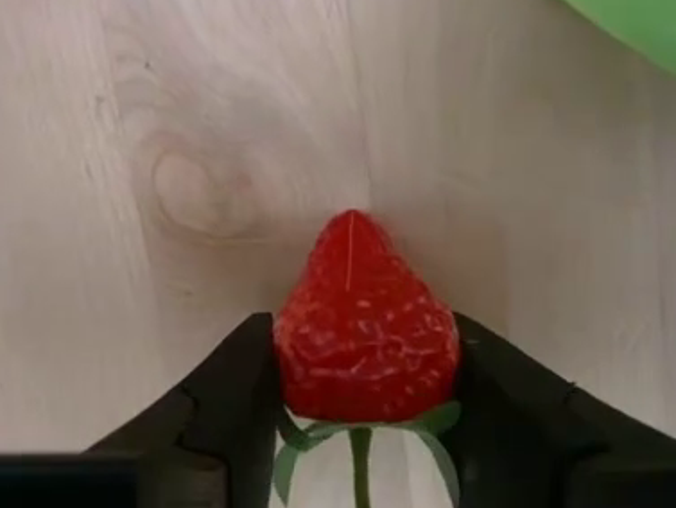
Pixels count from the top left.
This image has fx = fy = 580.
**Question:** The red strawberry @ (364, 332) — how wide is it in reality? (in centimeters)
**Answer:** Around 2.4 cm, I'd say.

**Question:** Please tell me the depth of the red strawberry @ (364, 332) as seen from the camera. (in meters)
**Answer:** It's about 0.077 m away.

